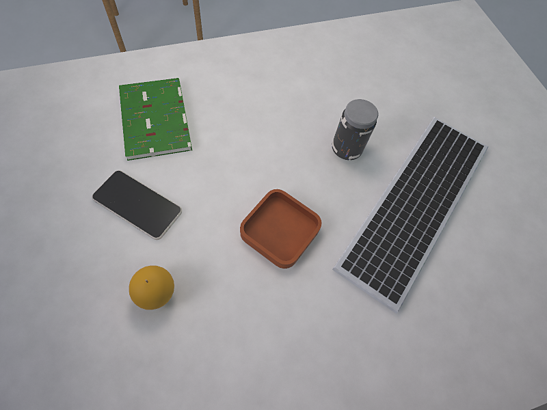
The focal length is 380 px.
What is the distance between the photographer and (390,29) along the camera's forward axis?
0.990 meters

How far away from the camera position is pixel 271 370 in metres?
0.604

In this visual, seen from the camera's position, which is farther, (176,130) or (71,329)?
(176,130)

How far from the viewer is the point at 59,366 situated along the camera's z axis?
58.5cm

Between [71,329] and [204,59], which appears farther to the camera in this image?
[204,59]

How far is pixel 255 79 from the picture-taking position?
879 mm

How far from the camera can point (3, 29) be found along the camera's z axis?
197.4 cm

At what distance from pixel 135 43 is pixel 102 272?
1703 mm

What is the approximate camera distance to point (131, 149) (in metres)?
0.752

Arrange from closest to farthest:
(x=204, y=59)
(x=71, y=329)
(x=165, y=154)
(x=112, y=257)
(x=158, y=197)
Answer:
(x=71, y=329) → (x=112, y=257) → (x=158, y=197) → (x=165, y=154) → (x=204, y=59)

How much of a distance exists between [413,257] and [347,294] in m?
0.140

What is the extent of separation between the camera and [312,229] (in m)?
0.716

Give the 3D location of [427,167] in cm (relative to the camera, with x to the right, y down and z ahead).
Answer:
(31.7, -7.8, 78.5)

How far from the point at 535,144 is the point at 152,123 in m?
0.834

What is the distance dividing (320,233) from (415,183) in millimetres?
222

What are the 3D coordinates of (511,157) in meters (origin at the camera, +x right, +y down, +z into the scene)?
(0.515, -0.103, 0.829)

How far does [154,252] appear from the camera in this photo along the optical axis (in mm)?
677
